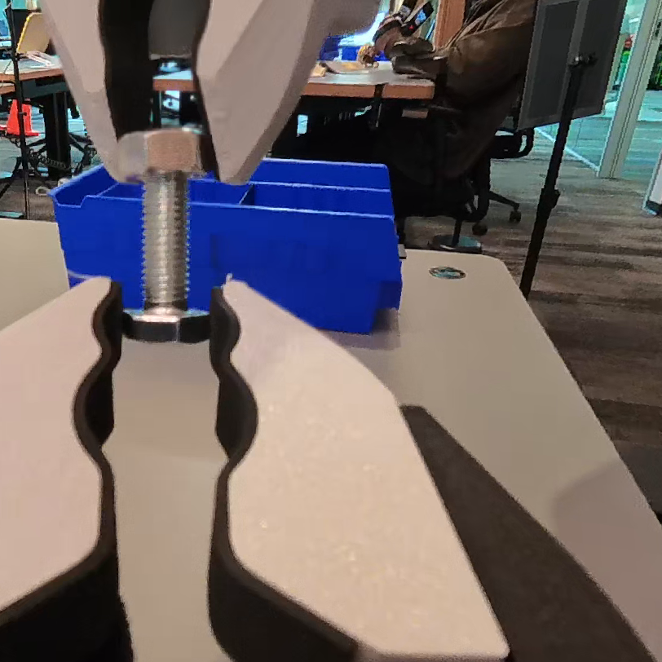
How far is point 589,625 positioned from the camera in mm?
74

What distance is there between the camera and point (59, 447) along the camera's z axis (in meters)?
0.079

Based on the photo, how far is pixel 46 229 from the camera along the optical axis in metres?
0.759

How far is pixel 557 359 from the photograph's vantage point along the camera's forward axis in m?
0.554

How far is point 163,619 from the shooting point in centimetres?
26.9

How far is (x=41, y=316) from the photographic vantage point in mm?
103

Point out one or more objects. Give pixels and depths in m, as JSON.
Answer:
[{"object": "blue divided bin", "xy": [287, 232], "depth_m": 0.520}, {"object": "silver bolt", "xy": [165, 241], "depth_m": 0.125}, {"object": "nut", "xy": [158, 152], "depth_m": 0.119}]

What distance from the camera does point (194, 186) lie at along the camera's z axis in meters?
0.708

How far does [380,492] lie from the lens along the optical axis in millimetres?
84
